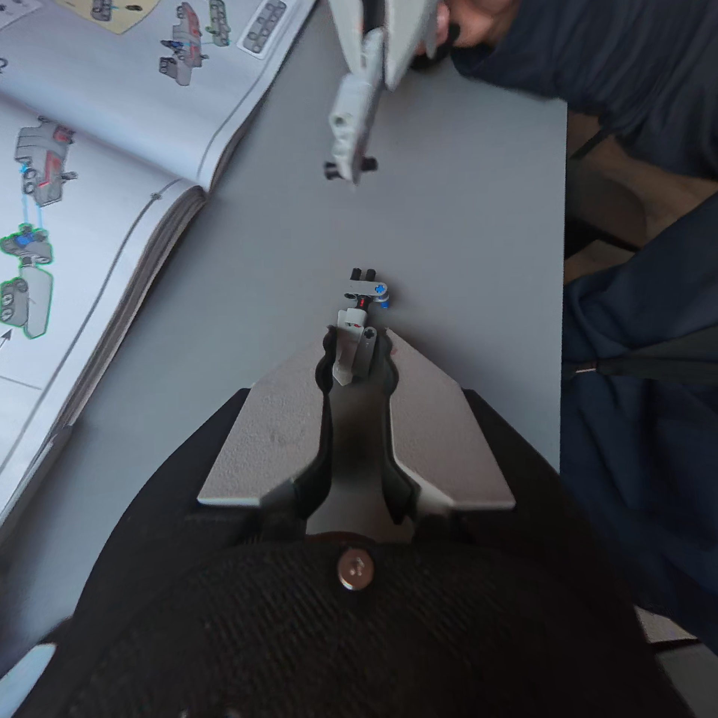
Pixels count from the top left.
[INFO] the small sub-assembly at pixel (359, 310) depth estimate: 15.0 centimeters.
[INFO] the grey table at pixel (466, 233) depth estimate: 20.6 centimeters.
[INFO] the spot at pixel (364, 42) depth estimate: 13.2 centimeters.
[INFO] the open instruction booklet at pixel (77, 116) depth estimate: 13.7 centimeters.
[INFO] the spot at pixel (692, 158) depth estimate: 29.4 centimeters.
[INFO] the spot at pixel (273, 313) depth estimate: 14.9 centimeters.
